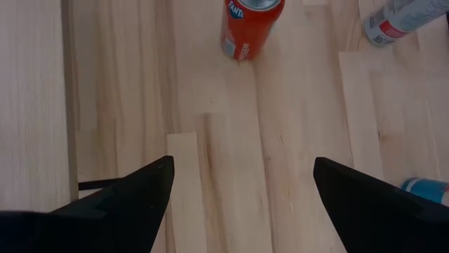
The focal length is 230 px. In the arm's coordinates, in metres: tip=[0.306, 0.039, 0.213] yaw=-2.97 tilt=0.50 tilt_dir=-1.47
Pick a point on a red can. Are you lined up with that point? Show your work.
Red can: pixel (250, 15)
Where the gripper would land: (227, 165)
Offset right in the picture ≈ 0.018 m
Offset up in the picture ≈ 0.150 m
Picture right, in the arm's axes = (cos(yaw), sin(yaw)) = (cos(-2.97), sin(-2.97)) = (-0.985, -0.171)
Picture up, in the arm's axes = (-sin(yaw), cos(yaw)) = (0.171, -0.985)
Move = offset right · picture right + offset up · picture up = 0.018 · (-0.985, -0.171) + 0.150 · (0.171, -0.985) = (0.008, -0.151) m
Goal = tip + move = (0.306, 0.039) + (0.008, -0.151) = (0.314, -0.112) m
Length of the move = √(0.008² + (-0.151)²) = 0.151 m
Lined up (within 0.02 m)? 0.151 ≥ 0.02, so no
